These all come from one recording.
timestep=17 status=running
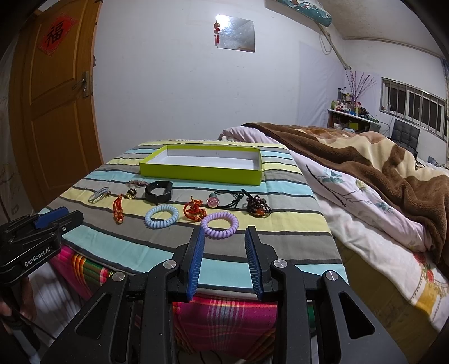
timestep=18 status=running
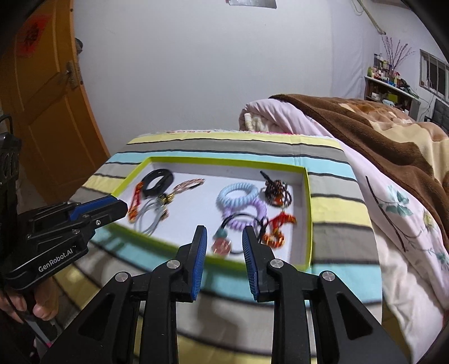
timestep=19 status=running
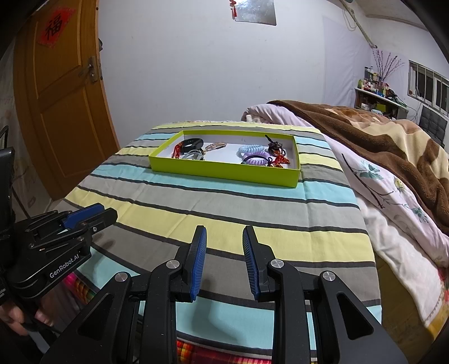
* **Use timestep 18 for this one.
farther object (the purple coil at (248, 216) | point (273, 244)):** The purple coil at (248, 216).
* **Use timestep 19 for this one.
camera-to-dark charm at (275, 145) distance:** 0.34 m.
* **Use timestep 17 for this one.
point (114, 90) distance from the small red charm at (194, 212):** 1.44 m.
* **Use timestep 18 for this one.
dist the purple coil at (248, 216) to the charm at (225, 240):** 0.04 m.
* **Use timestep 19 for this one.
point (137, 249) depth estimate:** 0.19 m.
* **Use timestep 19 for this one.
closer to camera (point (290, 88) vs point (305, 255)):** Point (305, 255).
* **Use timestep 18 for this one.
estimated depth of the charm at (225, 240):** 0.18 m.
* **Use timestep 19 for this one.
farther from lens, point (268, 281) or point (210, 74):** Point (210, 74).
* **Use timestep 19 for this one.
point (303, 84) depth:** 1.37 m.
